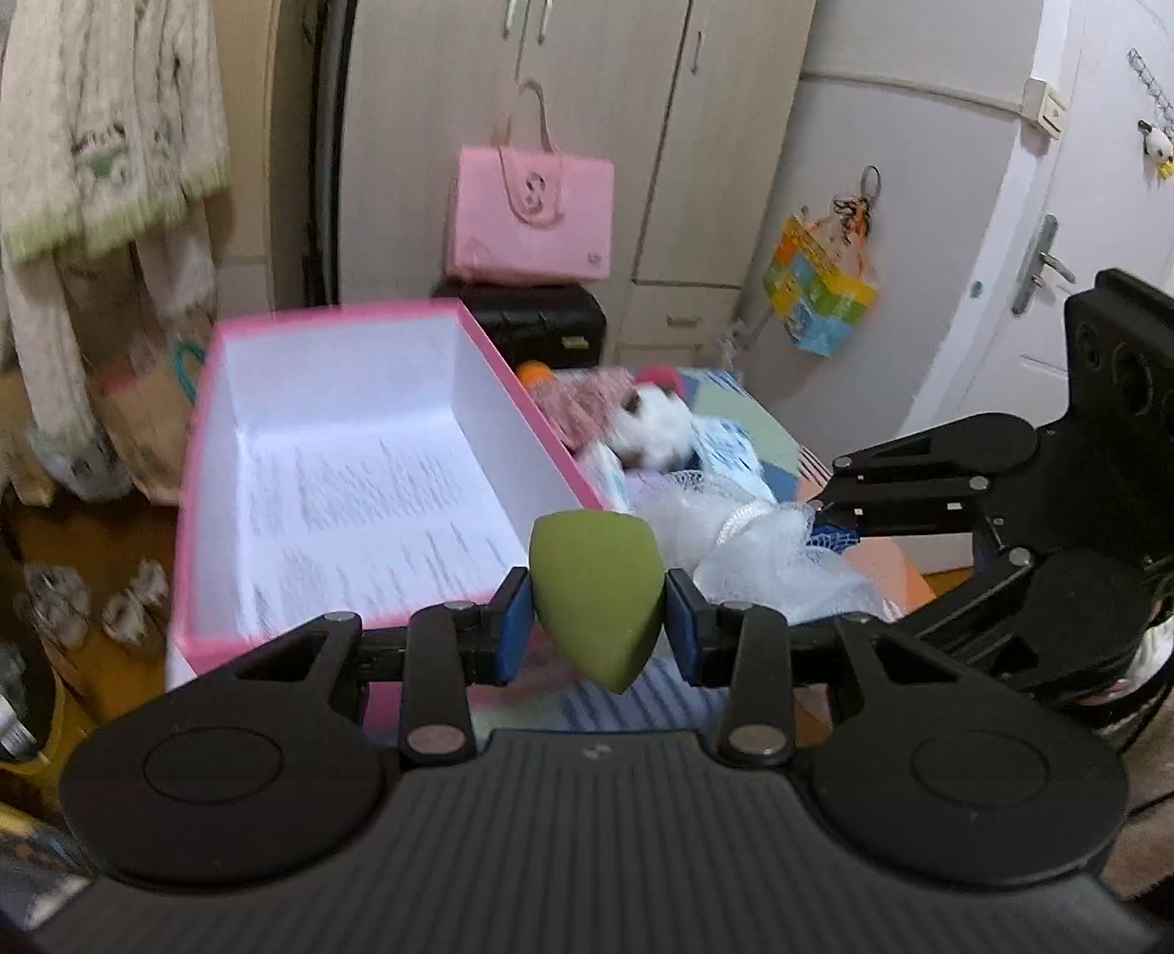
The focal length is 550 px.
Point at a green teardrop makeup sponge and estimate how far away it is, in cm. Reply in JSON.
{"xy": [596, 588], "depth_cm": 13.9}
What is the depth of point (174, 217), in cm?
69.9
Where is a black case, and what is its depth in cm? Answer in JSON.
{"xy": [544, 323], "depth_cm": 100.9}
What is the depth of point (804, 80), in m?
1.078
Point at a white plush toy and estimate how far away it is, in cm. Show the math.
Position in the image: (654, 426)
Edges: (622, 403), (683, 462)
Apparent size = sqrt((683 - 622)^2 + (462 - 403)^2) = 85 px
Real size: about 7.0 cm
Distance = focal length * real size / apparent size = 550 * 7.0 / 85 = 45.3 cm
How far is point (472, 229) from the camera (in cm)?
93.9
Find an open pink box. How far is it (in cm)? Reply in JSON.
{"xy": [206, 441], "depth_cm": 26.8}
